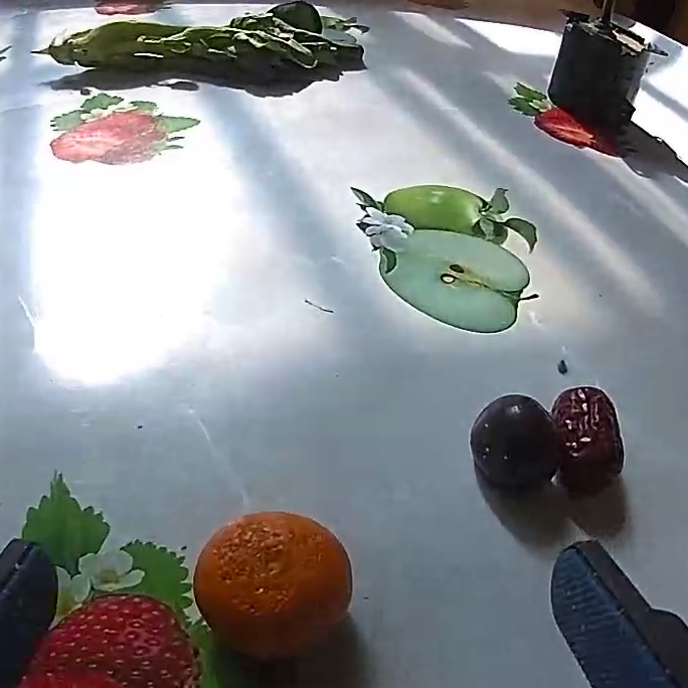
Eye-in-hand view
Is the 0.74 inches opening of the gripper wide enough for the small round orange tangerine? No.
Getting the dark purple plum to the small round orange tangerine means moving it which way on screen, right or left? left
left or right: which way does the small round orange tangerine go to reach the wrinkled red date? right
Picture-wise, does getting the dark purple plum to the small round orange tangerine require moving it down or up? down
